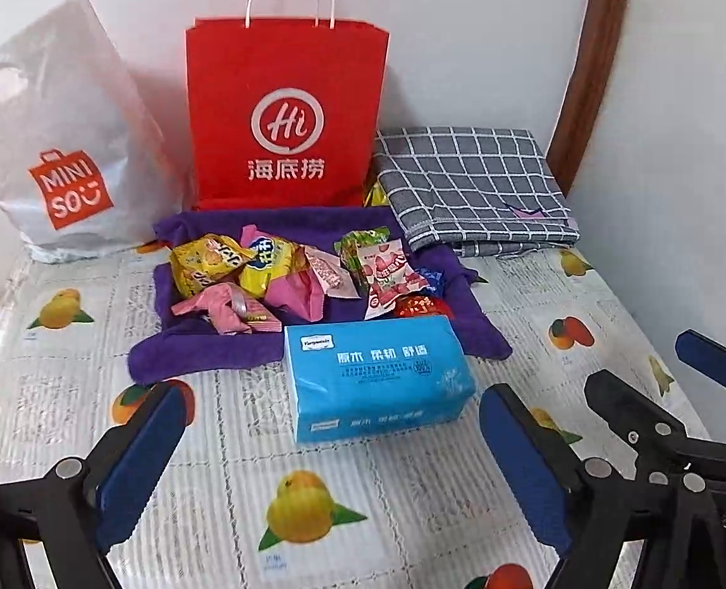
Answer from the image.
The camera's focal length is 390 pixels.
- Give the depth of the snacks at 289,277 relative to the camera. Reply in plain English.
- The distance from the camera to the snacks at 289,277 is 15 inches.
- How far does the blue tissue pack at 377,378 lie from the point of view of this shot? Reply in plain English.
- The range from the camera to the blue tissue pack at 377,378 is 12 inches.
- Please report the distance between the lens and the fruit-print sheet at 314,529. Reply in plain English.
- The camera depth at the fruit-print sheet at 314,529 is 10 inches.
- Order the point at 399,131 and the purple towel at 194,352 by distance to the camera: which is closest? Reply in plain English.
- When the point at 399,131 and the purple towel at 194,352 are compared by distance to the camera, the closer is the purple towel at 194,352.
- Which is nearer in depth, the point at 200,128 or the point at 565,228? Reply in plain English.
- In the comparison between the point at 200,128 and the point at 565,228, the closer to the camera is the point at 200,128.
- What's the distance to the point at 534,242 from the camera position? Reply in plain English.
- The point at 534,242 sits 22 inches from the camera.
